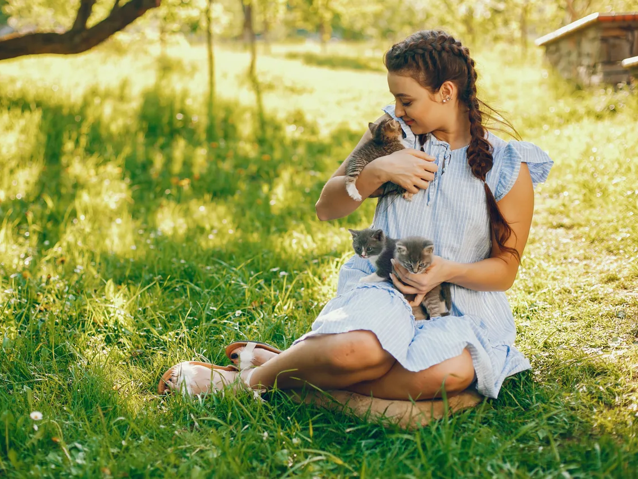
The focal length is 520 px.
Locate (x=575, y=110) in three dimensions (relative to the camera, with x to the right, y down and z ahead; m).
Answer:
(3.46, -1.74, 7.08)

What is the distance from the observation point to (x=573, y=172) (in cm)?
519

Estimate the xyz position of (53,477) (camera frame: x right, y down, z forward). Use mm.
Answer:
(-1025, 917, 1963)

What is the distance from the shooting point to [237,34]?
124 ft

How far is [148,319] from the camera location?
10.8ft

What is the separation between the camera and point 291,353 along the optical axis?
2.34 metres

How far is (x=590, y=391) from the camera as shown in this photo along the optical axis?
2.53m

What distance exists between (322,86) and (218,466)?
12.1 metres

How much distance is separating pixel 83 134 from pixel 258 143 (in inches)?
95.1

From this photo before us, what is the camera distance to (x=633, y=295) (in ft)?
10.9

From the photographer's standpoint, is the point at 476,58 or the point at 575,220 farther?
the point at 476,58

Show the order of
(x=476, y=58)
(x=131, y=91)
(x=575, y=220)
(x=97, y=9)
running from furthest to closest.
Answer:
(x=476, y=58), (x=97, y=9), (x=131, y=91), (x=575, y=220)

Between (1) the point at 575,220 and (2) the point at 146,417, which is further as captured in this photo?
(1) the point at 575,220

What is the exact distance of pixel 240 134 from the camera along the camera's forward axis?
7.78 meters

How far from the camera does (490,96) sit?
29.9 ft

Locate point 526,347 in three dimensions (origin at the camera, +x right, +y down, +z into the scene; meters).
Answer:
(1.17, 0.61, 2.95)

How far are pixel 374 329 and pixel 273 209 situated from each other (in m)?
3.27

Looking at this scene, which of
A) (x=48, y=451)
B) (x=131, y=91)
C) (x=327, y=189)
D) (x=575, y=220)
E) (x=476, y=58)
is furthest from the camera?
(x=476, y=58)

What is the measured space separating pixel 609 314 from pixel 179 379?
99.9 inches

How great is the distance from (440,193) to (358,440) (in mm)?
1201

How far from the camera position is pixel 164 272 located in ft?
12.8

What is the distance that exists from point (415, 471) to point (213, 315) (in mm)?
1816

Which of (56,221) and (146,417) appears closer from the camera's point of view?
(146,417)
